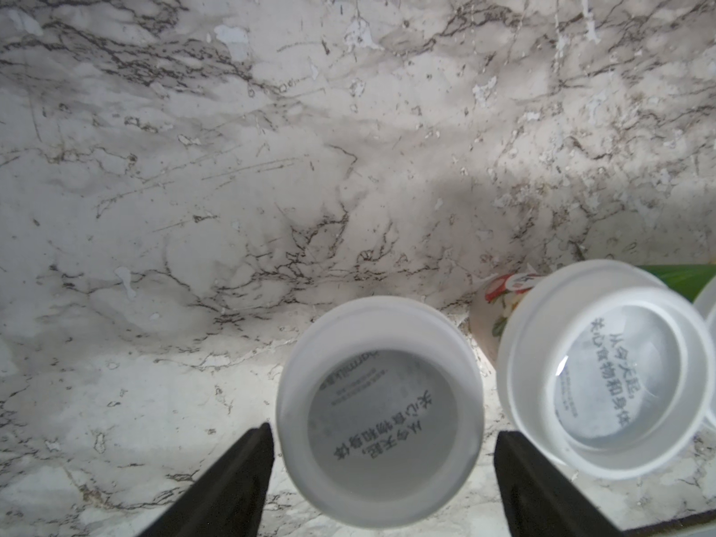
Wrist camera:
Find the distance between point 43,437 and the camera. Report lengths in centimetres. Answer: That's 17.2 centimeters.
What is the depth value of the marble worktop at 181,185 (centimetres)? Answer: That's 15.7 centimeters.
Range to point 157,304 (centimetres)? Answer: I'd say 16.4 centimeters.
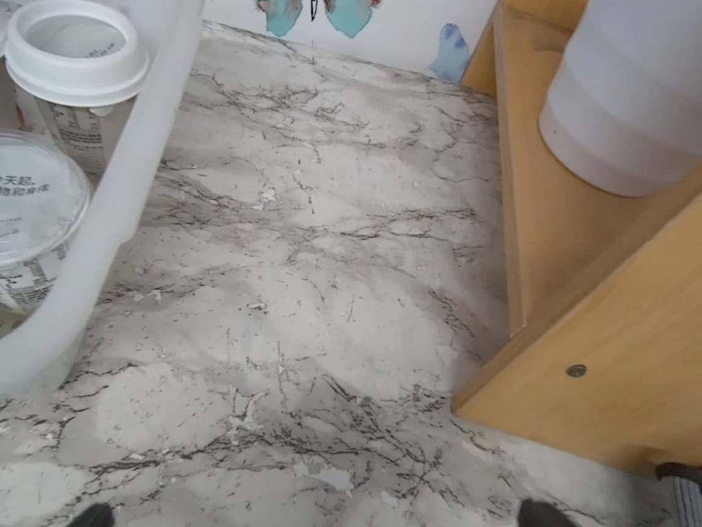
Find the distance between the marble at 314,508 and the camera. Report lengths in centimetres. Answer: That's 20.0 centimeters.
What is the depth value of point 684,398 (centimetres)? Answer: That's 20.8 centimeters.
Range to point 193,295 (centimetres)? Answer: I'd say 24.5 centimeters.
